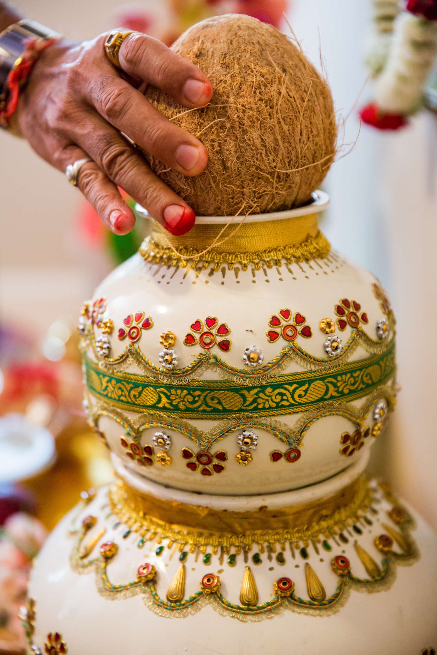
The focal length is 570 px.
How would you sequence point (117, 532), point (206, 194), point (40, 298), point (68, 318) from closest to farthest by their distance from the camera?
point (206, 194)
point (117, 532)
point (68, 318)
point (40, 298)

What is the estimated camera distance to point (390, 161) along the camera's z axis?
0.94 meters

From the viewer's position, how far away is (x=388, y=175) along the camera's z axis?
949mm

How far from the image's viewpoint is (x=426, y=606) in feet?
1.73

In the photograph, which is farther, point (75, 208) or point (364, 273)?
point (75, 208)

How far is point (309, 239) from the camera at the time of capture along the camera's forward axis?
55 centimetres

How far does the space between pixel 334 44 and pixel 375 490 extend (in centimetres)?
100

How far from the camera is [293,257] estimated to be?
1.73 ft

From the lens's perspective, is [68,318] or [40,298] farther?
[40,298]

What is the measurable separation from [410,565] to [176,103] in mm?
484

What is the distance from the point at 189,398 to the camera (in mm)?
481

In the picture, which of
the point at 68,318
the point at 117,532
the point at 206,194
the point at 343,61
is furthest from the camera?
the point at 68,318

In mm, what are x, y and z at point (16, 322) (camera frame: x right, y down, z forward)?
(-735, -17, 2068)

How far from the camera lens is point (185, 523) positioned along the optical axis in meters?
0.55

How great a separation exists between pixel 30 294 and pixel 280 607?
2025mm

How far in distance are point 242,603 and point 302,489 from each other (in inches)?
4.5

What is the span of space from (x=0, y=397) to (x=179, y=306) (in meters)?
0.99

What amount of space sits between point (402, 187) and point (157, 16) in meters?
1.93

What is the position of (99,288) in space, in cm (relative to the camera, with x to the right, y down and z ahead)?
(-12, -4, 59)

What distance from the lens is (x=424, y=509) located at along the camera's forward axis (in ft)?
2.48

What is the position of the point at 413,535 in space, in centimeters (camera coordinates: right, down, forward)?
(20, 22, 60)

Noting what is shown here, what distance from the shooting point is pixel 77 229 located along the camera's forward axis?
1.78 m

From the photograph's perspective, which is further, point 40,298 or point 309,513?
point 40,298
